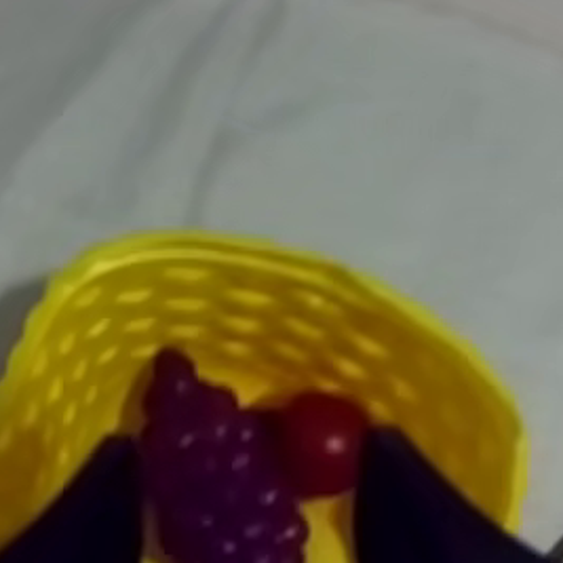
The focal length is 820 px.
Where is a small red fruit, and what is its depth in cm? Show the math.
Position in the image: (321, 441)
Endpoints: (314, 390), (333, 494)
Size in the image = √((333 − 314)² + (494 − 390)²) = 106 px
Actual size ≈ 4.6 cm
Depth = focal length × actual size ÷ size in the image = 820 × 4.6 ÷ 106 = 35.6 cm
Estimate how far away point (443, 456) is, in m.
0.319
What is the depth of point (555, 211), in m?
0.443
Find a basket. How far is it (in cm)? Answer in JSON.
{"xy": [53, 374], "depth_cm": 29.7}
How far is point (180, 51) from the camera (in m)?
0.469
